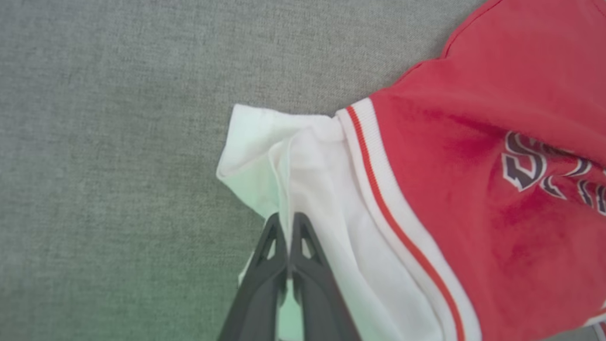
sensor-to-point [81, 312] distance	4.0 in
spatial distance point [72, 265] to point [81, 312]	0.7 in
point [72, 265] depth estimate	4.0 in
measured depth of point [417, 165]	5.1 in
far object point [476, 79] vs point [10, 334]	point [476, 79]
point [581, 186] depth value	6.5 in
lens-to-point [579, 335] distance	6.5 in
3D distance between point [476, 79] and point [10, 334]	9.4 in
